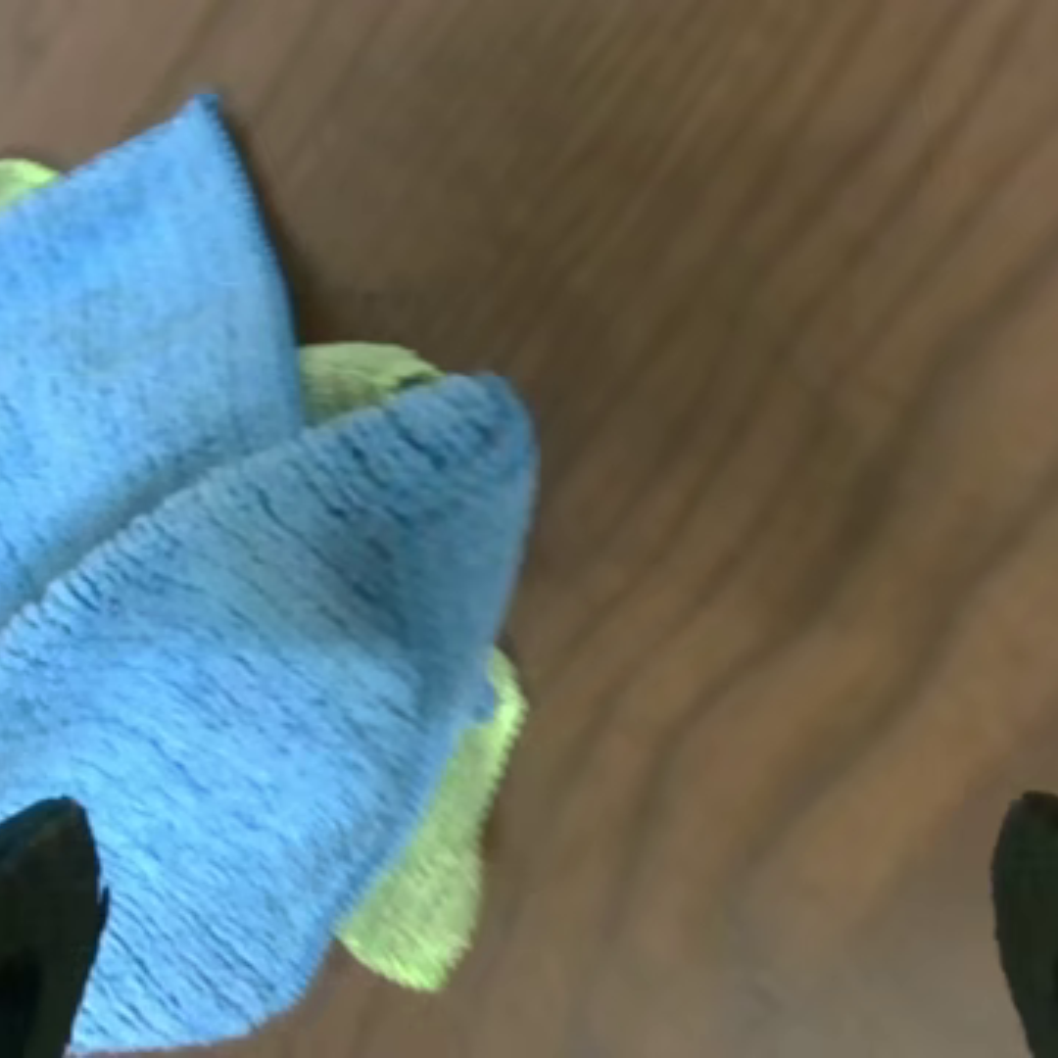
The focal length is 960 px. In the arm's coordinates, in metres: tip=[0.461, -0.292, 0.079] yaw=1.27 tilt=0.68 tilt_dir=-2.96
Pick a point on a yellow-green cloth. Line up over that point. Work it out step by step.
Yellow-green cloth: pixel (407, 927)
Spot straight below the gripper: (696, 788)
Offset right in the picture ~ -0.045 m
Offset up in the picture ~ -0.022 m
Picture right, in the arm's axes = (cos(yaw), sin(yaw)) = (cos(1.27), sin(1.27)) = (0.296, 0.955)
Picture up, in the arm's axes = (-sin(yaw), cos(yaw)) = (-0.955, 0.296)
Move = offset right * picture right + offset up * picture up = -0.045 * (0.296, 0.955) + (-0.022) * (-0.955, 0.296) = (0.008, -0.049) m
Goal = tip + move = (0.461, -0.292) + (0.008, -0.049) = (0.469, -0.341) m
Length of the move = sqrt(0.008**2 + (-0.049)**2) = 0.050 m
Lined up before the move (within 0.02 m)? 0.050 >= 0.02, so no
